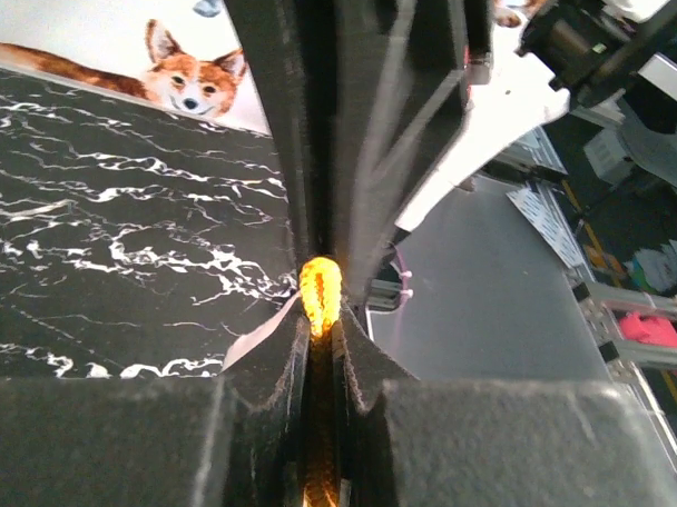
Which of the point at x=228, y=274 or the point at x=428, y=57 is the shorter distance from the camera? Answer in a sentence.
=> The point at x=428, y=57 sits closer.
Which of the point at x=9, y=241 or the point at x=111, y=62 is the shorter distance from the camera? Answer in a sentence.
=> The point at x=9, y=241 sits closer.
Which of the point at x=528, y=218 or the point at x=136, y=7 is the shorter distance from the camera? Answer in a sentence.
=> The point at x=136, y=7 sits closer.
